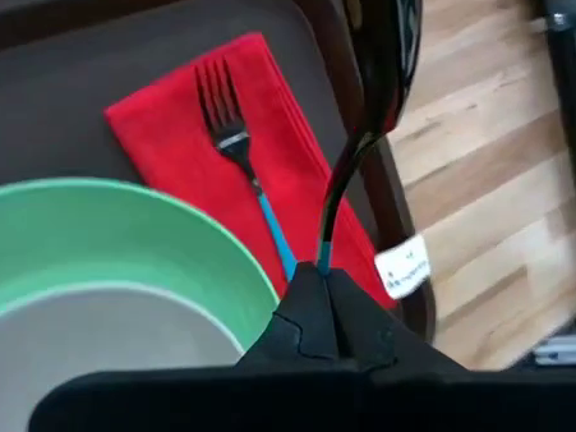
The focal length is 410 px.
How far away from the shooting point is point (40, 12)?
0.23 metres

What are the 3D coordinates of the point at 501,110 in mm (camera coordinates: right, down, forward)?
(195, -96, 373)

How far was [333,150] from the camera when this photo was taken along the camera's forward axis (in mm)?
315

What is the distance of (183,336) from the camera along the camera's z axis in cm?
27.6

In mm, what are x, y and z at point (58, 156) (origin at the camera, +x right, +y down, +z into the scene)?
(-137, -35, 248)

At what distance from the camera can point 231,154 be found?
281 mm

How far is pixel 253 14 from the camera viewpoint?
0.28 meters

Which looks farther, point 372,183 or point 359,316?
point 372,183

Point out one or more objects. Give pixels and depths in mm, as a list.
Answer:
- little white tag [401,267]: 318 mm
- fork [235,148]: 282 mm

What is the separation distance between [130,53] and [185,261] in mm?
134

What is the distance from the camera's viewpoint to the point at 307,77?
299 mm

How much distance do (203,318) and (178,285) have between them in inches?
2.29

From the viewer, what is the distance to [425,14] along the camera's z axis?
1.085 ft

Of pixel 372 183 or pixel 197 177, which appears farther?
pixel 372 183

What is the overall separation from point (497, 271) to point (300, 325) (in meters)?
0.38

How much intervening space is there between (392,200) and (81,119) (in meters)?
0.22

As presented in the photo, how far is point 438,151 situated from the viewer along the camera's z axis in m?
0.35

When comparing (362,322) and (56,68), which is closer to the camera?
(362,322)
